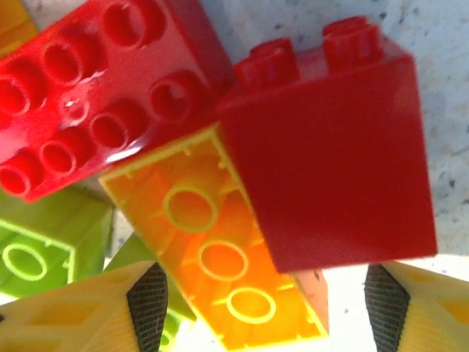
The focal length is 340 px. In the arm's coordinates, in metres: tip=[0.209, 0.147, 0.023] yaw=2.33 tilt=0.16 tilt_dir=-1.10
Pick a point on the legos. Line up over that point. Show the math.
Legos: at (84, 125)
Where the gripper would land: (266, 277)
Gap right in the picture ≈ -0.039 m
Gap up in the picture ≈ 0.044 m
Picture right, in the arm's axes = (cos(yaw), sin(yaw)) = (cos(2.33), sin(2.33)) = (-0.688, 0.725)
Picture up, in the arm's axes = (-sin(yaw), cos(yaw)) = (-0.725, -0.688)
Move = gap right · picture right + gap up · picture up = -0.039 · (-0.688, 0.725) + 0.044 · (-0.725, -0.688) = (-0.005, -0.059) m
Goal = tip + move = (0.209, 0.147) + (-0.005, -0.059) = (0.204, 0.088) m
Length of the move = √((-0.005)² + (-0.059)²) = 0.059 m
Lined up before moving (within 0.02 m)? 0.059 ≥ 0.02, so no
